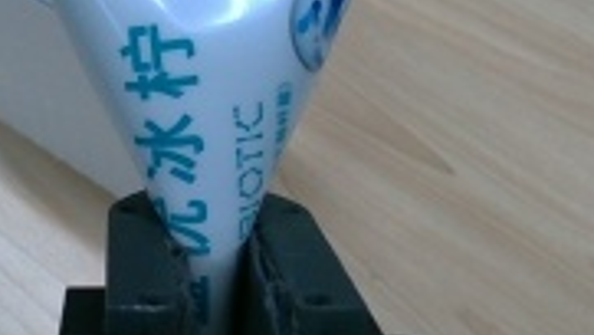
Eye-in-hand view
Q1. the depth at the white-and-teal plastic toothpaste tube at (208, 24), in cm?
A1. 8

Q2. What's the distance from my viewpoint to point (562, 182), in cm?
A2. 34

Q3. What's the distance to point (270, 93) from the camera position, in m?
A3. 0.08

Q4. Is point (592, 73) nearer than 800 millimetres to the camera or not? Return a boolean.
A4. True

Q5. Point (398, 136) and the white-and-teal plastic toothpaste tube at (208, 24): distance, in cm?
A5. 27

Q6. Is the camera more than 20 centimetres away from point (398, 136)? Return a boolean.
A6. True

